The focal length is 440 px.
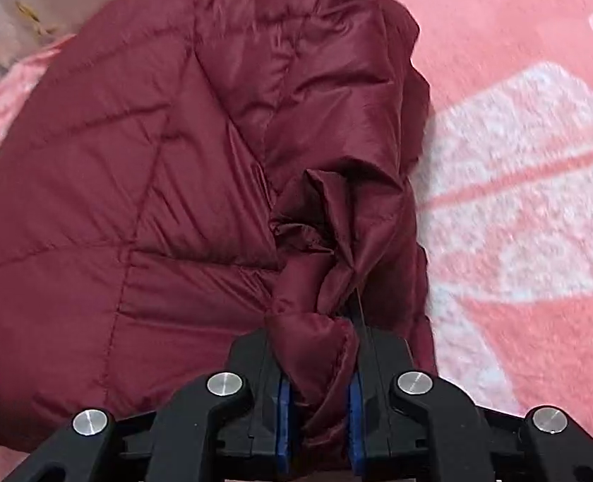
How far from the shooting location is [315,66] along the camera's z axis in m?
0.135

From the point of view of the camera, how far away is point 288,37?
148 mm

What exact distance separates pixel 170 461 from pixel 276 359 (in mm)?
34

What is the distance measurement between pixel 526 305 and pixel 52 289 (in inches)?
7.02

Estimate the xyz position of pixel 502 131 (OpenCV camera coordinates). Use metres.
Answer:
(0.113, -0.058, 0.216)

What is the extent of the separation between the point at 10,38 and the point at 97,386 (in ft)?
3.203

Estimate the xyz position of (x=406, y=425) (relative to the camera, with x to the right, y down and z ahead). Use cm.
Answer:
(1.9, 3.4, 7.3)

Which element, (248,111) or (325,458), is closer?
(325,458)

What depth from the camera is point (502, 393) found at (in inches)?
5.23

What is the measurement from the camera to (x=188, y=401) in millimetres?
75

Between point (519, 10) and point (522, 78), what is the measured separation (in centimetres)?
12.2

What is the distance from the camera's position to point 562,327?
13.6cm

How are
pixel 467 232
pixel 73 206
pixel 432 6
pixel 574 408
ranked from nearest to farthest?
pixel 574 408 < pixel 73 206 < pixel 467 232 < pixel 432 6

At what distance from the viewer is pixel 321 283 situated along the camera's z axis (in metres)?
0.107

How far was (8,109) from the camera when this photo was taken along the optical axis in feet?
2.347

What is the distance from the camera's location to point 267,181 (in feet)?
0.466

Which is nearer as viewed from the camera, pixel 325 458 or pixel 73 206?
pixel 325 458

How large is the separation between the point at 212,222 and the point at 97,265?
47 mm

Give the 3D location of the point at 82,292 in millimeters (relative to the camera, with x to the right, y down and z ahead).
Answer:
(-75, 20, 142)

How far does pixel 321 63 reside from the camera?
0.135 metres

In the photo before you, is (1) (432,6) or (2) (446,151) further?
(1) (432,6)

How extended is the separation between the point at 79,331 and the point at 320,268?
0.087m

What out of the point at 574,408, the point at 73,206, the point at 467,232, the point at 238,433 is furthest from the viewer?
the point at 467,232
